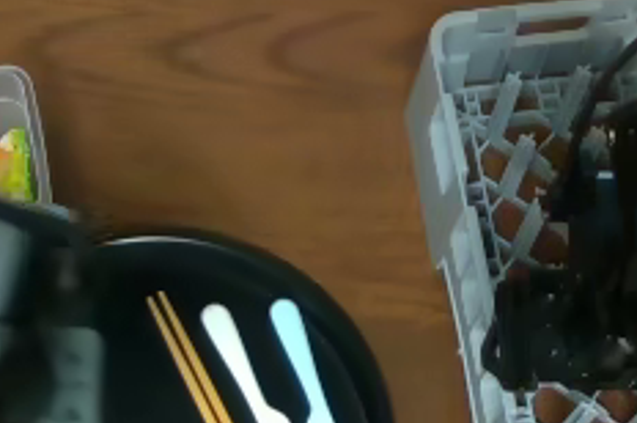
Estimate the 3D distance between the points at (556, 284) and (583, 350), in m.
0.041
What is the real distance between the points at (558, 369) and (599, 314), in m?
0.044
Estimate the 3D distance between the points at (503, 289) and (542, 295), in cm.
2.7
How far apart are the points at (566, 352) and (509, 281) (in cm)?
5.4
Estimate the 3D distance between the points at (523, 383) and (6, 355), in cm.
30.3
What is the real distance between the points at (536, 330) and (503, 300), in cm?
3.3
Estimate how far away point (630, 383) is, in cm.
71.4
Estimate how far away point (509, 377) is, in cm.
72.4
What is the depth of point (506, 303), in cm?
72.4
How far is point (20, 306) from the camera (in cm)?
56.7
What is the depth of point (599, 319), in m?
0.673
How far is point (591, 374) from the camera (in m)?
0.706
